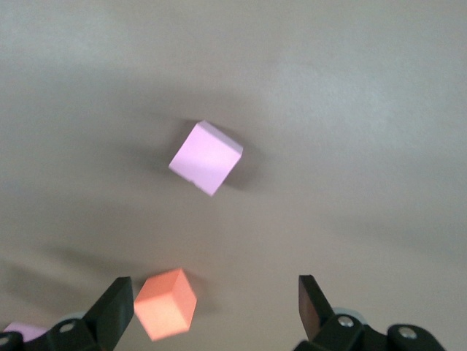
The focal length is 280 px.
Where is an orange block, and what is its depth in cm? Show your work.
Location: (166, 300)
Edges: (156, 276), (174, 334)
Span in the image = √((174 - 156)² + (334 - 276)²) = 61 px
Real span ≈ 8.6 cm
Distance from the camera = focal length × real span / span in the image = 280 × 8.6 / 61 = 39.5 cm
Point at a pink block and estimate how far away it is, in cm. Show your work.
Location: (208, 155)
Edges: (184, 142), (228, 172)
Span in the image = √((228 - 184)² + (172 - 142)²) = 53 px
Real span ≈ 6.1 cm
Distance from the camera = focal length × real span / span in the image = 280 × 6.1 / 53 = 32.2 cm
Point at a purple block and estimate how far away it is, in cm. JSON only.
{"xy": [31, 332], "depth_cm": 48.2}
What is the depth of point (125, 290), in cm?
13.9
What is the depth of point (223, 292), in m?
0.439
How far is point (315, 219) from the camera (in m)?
0.398
